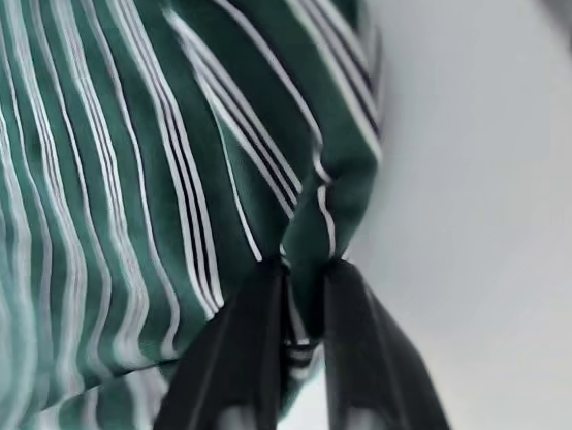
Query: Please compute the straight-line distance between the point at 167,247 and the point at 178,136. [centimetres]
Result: About 4.0cm.
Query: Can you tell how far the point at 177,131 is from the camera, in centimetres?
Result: About 11.4cm.
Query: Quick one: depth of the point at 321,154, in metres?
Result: About 0.088m.
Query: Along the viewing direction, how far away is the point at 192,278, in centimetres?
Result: About 11.3cm.
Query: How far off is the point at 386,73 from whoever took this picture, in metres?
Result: About 0.090m.
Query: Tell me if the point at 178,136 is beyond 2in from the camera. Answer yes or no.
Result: Yes.
